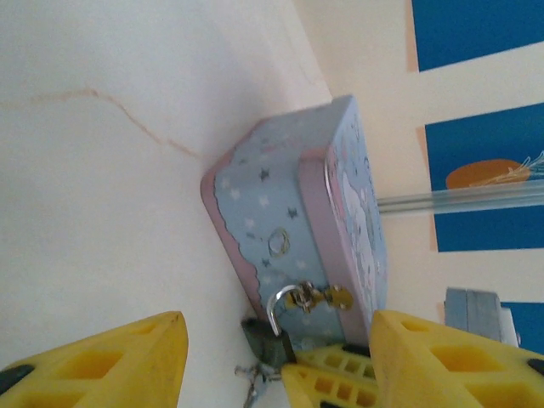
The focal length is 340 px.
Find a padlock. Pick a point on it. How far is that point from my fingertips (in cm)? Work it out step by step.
Where the fingertips would meet: pixel (278, 327), depth ≈ 9.4 cm
Padlock: pixel (269, 342), depth ≈ 20.1 cm
Ahead = object depth - fingertip depth = 20.1 - 9.4 = 10.7 cm
Right of the fingertips ≈ -0.4 cm
Down from the fingertips ≈ 4.9 cm
Straight-line distance = √(ahead² + right² + down²) = √(10.7² + (-0.4)² + 4.9²) = 11.8 cm
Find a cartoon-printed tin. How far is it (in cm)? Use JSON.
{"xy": [290, 199], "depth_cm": 17.3}
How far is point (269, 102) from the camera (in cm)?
29.6
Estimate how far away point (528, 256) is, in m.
0.689
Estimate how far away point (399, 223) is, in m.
0.832
